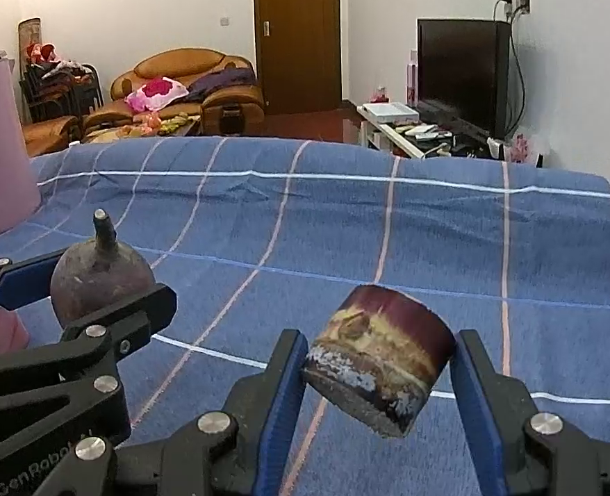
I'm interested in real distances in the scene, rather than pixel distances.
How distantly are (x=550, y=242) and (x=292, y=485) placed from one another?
0.23 meters

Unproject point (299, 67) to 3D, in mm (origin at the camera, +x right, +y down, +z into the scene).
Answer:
(-99, -1864, 4171)

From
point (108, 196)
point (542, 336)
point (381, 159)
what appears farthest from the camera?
point (108, 196)

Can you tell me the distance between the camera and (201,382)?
22.4 cm

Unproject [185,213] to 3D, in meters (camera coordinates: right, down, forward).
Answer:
(-0.111, -0.031, 0.386)

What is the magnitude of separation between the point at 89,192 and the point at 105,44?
13.841 feet

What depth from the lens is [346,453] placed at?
0.17 meters

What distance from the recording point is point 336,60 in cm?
419.0

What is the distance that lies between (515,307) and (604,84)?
1.12 meters

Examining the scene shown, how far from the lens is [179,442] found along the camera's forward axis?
0.07m

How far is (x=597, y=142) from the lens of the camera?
1025 millimetres

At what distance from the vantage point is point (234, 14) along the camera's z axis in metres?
3.80

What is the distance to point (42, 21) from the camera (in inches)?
135.14

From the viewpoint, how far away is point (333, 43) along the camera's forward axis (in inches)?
161.17

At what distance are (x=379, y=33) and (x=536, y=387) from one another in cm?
335.9

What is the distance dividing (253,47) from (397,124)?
2.69 meters

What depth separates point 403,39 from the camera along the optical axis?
8.361 ft

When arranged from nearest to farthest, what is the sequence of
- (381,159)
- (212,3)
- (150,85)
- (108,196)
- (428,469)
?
(428,469)
(381,159)
(108,196)
(150,85)
(212,3)

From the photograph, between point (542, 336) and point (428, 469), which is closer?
point (428, 469)

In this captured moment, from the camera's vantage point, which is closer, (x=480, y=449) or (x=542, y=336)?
(x=480, y=449)

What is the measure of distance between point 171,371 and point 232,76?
3.57 metres

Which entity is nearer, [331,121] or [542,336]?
[542,336]

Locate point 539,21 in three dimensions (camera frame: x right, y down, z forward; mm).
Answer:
(794, -800, 1175)
